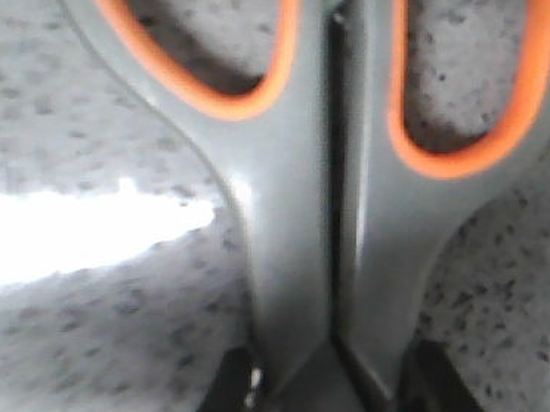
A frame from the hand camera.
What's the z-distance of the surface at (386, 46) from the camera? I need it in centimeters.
~11 centimeters

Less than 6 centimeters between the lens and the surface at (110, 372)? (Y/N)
N

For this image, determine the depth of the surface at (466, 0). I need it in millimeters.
~116 millimeters

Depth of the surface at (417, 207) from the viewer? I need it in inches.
~4 inches

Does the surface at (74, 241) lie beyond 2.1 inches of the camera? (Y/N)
Y

